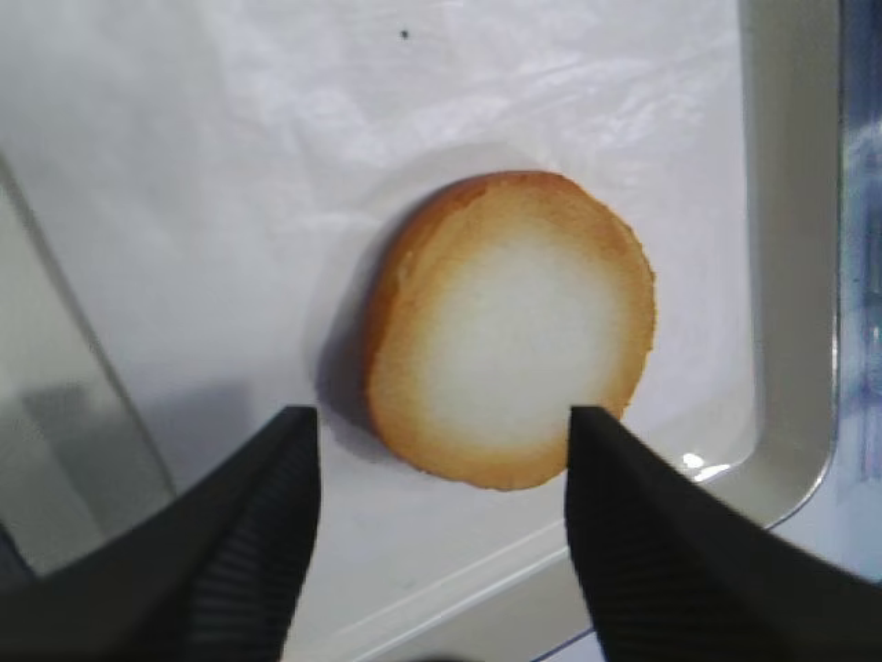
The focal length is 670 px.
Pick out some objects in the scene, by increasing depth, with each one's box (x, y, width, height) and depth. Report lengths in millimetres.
- white parchment paper: [0, 0, 754, 661], 165 mm
- round bread bun: [365, 171, 291, 319], 189 mm

